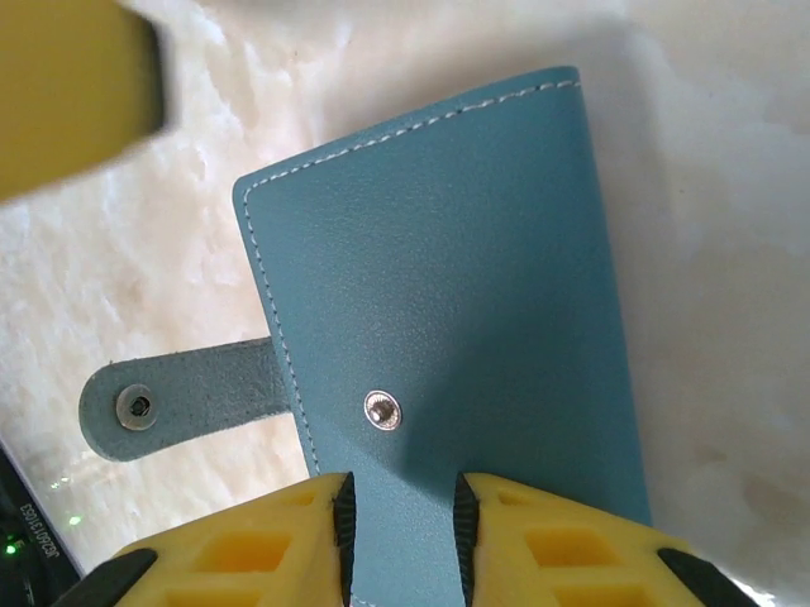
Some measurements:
1. How far does the TCP still need to travel forward to reach the level of the card holder at (468, 253)? A rough figure will do.
8 mm
2. how to center the jaws on the card holder at (468, 253)? left or right, up or down, how much
(a) right by 10 mm, then down by 45 mm (b) right by 10 mm, then up by 45 mm
(b) right by 10 mm, then up by 45 mm
